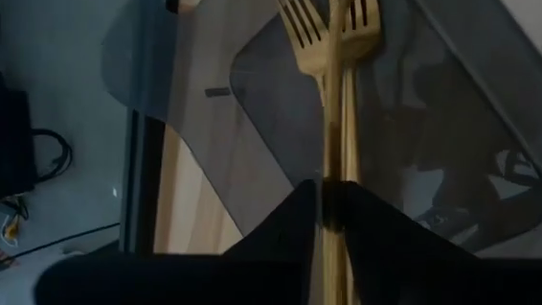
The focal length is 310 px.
Estimate the sideways and vertical offset of the fork seen at (306, 29) from the gripper's line of sight. [inches] Return JSON. Positive means right and down.
=> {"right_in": -0.4, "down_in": -2.2}
Measured only along the gripper's pointing direction, how far away from the fingertips is the fork seen at (306, 29)? [inches] Return JSON.
=> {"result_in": 3.6}
